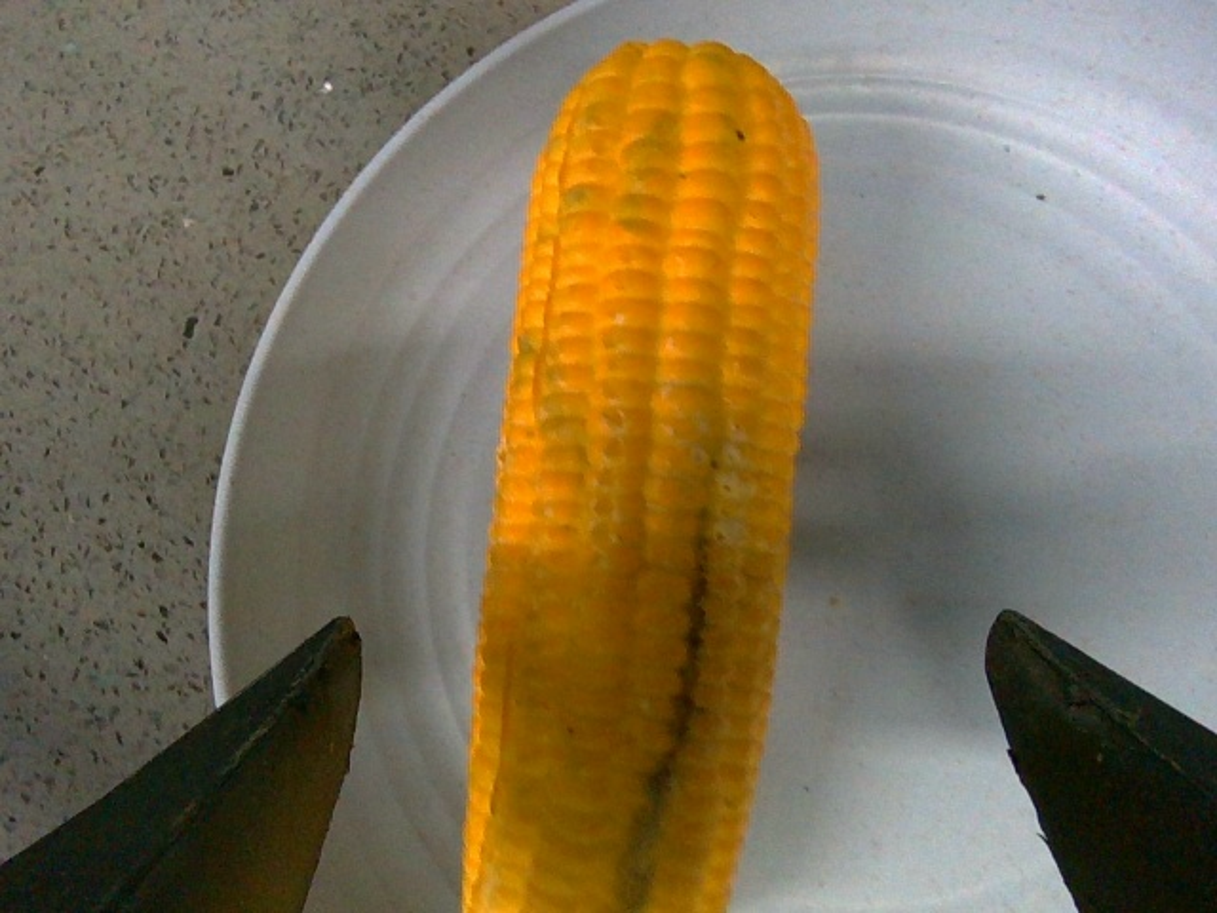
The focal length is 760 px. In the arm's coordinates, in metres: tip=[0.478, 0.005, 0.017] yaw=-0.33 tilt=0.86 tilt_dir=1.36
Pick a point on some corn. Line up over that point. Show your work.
Corn: pixel (656, 493)
Going straight down, the gripper lands at: (668, 635)
Offset right in the picture ≈ -0.001 m
Offset up in the picture ≈ 0.018 m
Picture right, in the arm's axes = (cos(yaw), sin(yaw)) = (cos(-0.33), sin(-0.33)) = (0.946, -0.324)
Picture up, in the arm's axes = (-sin(yaw), cos(yaw)) = (0.324, 0.946)
Move = offset right × picture right + offset up × picture up = -0.001 × (0.946, -0.324) + 0.018 × (0.324, 0.946) = (0.005, 0.017) m
New position = tip + move = (0.478, 0.005) + (0.005, 0.017) = (0.483, 0.022) m
Distance to move = √(0.005² + 0.017²) = 0.018 m
Lined up before the move (within 0.02 m)? 0.018 < 0.02, so yes
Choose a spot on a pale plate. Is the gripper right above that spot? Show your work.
Pale plate: pixel (953, 383)
Going straight down, the gripper lands at: (668, 635)
Offset right in the picture ≈ 0.054 m
Offset up in the picture ≈ 0.051 m
Picture right, in the arm's axes = (cos(yaw), sin(yaw)) = (cos(-0.33), sin(-0.33)) = (0.946, -0.324)
Picture up, in the arm's axes = (-sin(yaw), cos(yaw)) = (0.324, 0.946)
Move = offset right × picture right + offset up × picture up = 0.054 × (0.946, -0.324) + 0.051 × (0.324, 0.946) = (0.068, 0.031) m
New position = tip + move = (0.478, 0.005) + (0.068, 0.031) = (0.546, 0.036) m
Distance to move = √(0.068² + 0.031²) = 0.075 m
Lined up (within 0.02 m)? 0.075 ≥ 0.02, so no
